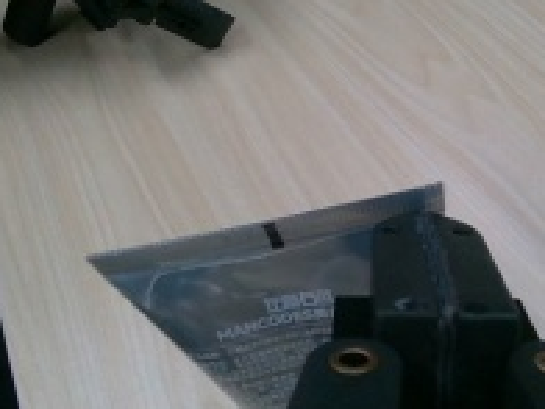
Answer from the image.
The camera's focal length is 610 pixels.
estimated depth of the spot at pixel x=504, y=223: 25.4 centimeters.
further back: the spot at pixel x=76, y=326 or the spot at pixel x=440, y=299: The spot at pixel x=76, y=326.
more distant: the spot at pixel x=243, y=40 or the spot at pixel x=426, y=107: The spot at pixel x=243, y=40.
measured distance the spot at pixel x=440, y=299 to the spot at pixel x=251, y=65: 29.8 centimeters.
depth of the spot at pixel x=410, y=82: 32.1 centimeters.
